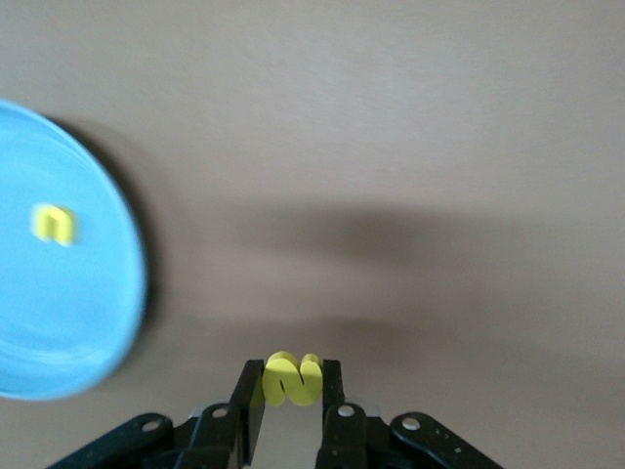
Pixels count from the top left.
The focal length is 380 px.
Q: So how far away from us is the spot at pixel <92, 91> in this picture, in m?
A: Estimated at 0.23 m.
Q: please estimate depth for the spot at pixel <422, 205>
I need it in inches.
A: 9 in or so.
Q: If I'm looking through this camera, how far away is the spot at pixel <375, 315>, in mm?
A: 240 mm, roughly.
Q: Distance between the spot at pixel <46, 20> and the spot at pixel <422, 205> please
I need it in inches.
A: That's roughly 10 in.
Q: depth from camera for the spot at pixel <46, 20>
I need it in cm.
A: 23 cm, roughly.
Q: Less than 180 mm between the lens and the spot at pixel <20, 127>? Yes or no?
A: no
